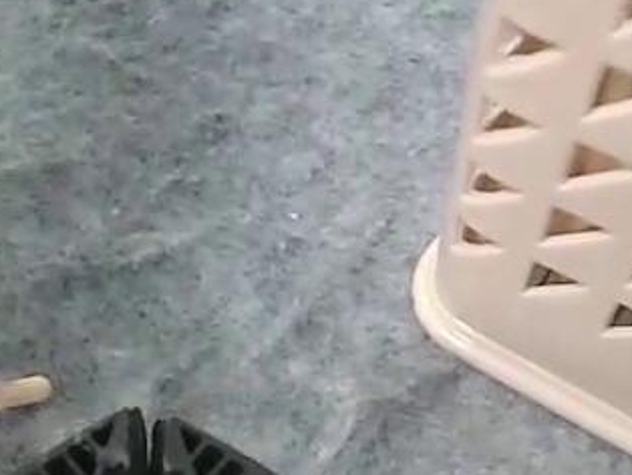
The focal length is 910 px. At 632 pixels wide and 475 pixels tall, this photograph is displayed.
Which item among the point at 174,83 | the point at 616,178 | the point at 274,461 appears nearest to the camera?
the point at 616,178

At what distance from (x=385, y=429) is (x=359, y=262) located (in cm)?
4.0

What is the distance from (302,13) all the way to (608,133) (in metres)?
0.132

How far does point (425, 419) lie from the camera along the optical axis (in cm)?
18.7

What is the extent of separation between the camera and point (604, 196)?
0.150 m

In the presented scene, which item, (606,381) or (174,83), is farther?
(174,83)

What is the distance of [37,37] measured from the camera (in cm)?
25.0

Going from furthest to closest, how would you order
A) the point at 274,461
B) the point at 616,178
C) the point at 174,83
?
the point at 174,83 > the point at 274,461 > the point at 616,178

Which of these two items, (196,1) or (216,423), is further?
(196,1)

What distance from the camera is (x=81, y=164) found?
22.4 centimetres

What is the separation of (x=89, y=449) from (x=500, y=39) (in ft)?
0.275

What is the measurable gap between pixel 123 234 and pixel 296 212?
0.135ft

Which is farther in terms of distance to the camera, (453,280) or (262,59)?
(262,59)

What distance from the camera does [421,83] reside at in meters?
0.240

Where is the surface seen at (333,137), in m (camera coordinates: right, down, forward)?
(0.004, -0.025, 0.229)

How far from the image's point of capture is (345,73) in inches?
9.53

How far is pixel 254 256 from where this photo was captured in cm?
20.9

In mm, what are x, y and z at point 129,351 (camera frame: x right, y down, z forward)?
(-40, 25, 194)

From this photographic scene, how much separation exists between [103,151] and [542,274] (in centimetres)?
11.1

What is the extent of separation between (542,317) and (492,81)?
55 millimetres

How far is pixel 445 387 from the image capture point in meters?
0.191

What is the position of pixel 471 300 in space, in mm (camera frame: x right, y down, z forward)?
(31, 13, 191)

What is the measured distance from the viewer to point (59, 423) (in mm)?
185
